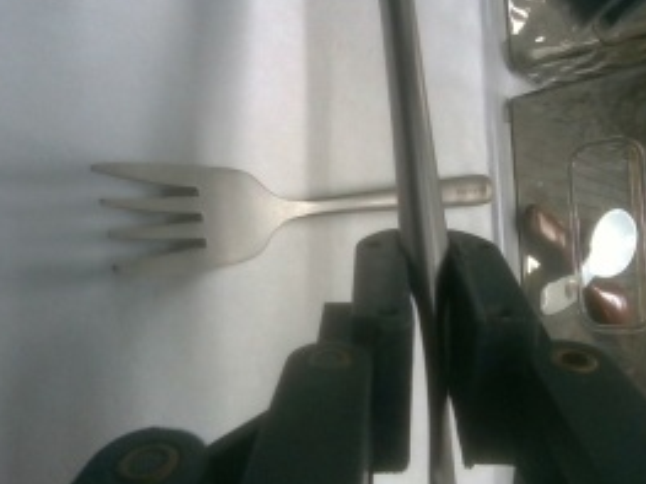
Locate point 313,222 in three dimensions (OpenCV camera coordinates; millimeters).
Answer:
(-3, -6, 157)

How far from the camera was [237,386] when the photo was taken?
0.13 metres

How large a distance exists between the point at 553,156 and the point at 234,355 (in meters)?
0.18

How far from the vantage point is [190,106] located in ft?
0.43

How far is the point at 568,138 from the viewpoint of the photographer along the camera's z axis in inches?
9.42

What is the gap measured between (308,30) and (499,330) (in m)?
0.12

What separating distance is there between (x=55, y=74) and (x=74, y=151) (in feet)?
0.05

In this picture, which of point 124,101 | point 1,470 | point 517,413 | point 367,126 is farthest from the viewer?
point 367,126

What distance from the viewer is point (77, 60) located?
11.2 cm

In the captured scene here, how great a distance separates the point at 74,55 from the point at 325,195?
0.07m

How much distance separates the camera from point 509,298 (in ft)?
0.25

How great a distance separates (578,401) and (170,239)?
9.2 centimetres

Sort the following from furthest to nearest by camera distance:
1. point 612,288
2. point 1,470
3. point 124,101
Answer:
point 612,288, point 124,101, point 1,470

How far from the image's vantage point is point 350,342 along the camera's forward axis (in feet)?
0.25

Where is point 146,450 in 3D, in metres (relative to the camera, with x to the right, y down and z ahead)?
(-0.018, 0.022, 0.058)

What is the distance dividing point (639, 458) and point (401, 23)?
78mm

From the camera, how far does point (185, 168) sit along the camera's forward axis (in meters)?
0.13

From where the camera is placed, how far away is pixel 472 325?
0.07 meters

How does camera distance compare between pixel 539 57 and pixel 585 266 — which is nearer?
pixel 585 266

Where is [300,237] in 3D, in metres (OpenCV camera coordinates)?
(-0.006, -0.001, 0.154)

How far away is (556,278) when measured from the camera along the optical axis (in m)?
0.24

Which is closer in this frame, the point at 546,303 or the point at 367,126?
the point at 367,126

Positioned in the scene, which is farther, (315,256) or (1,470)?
(315,256)
